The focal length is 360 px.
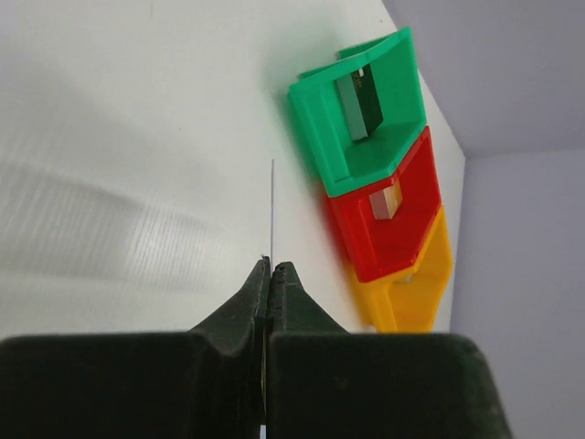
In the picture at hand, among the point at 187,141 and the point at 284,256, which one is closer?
the point at 187,141

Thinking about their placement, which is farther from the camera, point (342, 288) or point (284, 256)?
point (342, 288)

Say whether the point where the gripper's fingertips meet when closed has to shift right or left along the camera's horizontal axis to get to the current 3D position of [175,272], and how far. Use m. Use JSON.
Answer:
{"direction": "left", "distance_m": 0.081}

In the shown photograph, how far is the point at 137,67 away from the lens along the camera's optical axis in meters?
0.24

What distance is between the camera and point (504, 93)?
681mm

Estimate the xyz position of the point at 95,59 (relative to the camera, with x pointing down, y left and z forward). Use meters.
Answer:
(-0.100, 0.122, 0.217)

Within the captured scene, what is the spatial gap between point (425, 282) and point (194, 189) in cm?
40.7

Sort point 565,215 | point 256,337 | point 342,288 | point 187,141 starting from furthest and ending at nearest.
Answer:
point 565,215 → point 342,288 → point 187,141 → point 256,337

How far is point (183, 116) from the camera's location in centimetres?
26.6

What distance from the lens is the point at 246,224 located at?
0.32 m

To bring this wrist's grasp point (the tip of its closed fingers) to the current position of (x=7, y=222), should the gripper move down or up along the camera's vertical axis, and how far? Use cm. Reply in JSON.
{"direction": "up", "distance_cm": 1.9}

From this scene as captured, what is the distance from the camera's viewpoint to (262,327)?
0.08m

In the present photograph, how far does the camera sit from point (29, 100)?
191 mm

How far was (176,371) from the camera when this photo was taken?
3.4 cm

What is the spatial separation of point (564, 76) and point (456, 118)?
21.0 cm

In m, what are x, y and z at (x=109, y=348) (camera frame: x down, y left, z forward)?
(0.011, 0.017, 0.032)

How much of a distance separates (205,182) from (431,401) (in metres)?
0.27

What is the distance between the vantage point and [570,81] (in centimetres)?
61.6

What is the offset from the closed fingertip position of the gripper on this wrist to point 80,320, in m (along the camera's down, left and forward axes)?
(0.039, 0.122, 0.063)

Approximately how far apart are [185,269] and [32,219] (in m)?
0.10

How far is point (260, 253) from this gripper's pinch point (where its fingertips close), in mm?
185

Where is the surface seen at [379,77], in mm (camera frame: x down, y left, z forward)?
(-182, -105, 442)

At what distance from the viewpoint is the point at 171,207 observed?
0.26 m

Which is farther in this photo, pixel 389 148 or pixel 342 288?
pixel 342 288

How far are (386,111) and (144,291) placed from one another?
0.37 meters

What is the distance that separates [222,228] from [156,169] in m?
0.07

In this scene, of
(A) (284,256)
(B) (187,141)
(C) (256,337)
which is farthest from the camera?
(A) (284,256)
